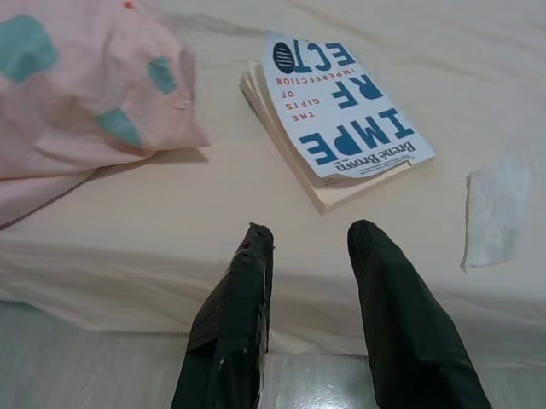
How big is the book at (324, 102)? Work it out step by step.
Real span ≈ 19.5 cm
Endpoints: (279, 33), (376, 182)
Apparent span = √((376 − 279)² + (182 − 33)²) = 178 px
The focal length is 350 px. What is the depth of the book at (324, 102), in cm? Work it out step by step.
Distance = focal length × real span / apparent span = 350 × 19.5 / 178 = 38.3 cm
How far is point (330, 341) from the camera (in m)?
0.436
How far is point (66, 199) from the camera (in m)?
0.352
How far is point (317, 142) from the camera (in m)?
0.351
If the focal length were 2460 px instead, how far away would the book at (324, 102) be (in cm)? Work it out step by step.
Distance = focal length × real span / apparent span = 2460 × 19.5 / 178 = 269.5 cm
